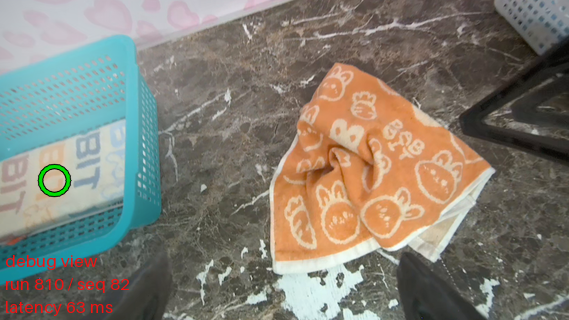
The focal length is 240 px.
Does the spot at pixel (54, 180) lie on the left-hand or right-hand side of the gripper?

left

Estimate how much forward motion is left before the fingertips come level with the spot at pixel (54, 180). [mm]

approximately 231 millimeters

